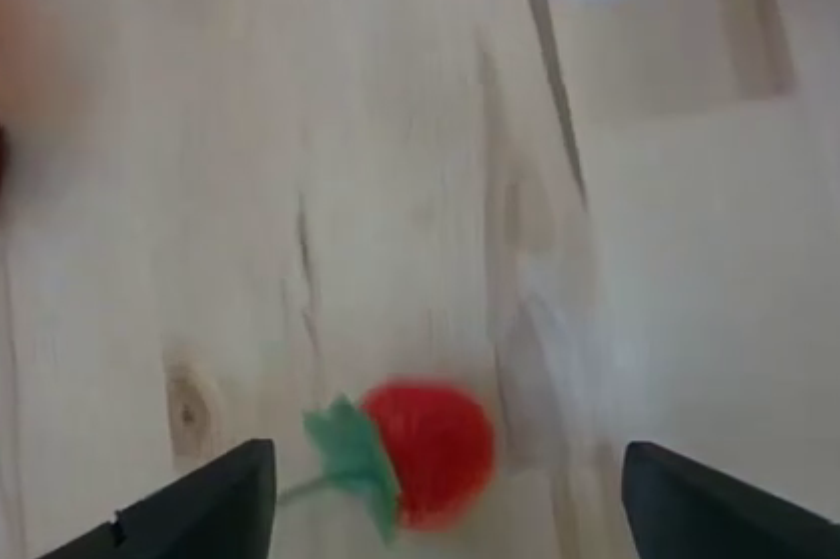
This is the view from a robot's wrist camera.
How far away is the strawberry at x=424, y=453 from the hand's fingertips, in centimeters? 0.6 cm
